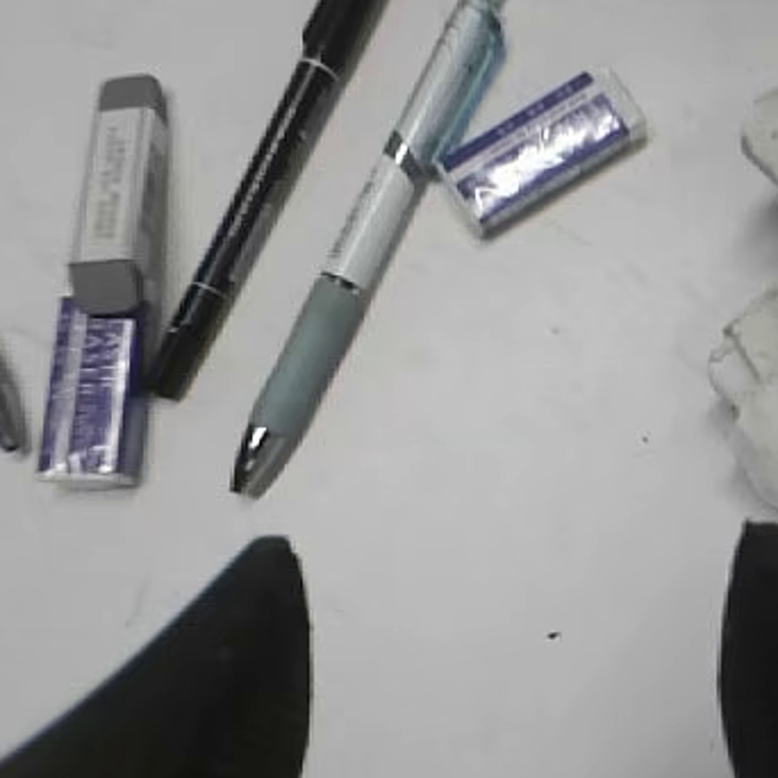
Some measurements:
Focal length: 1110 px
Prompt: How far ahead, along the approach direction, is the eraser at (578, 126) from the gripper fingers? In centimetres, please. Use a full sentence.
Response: Counting only the direction the gripper points, the eraser at (578, 126) is ahead of the jaw tips by 16.7 cm.

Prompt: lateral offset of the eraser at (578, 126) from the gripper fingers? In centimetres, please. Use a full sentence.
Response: The sideways correction needed to align the end effector with the eraser at (578, 126) is 1.7 cm right.

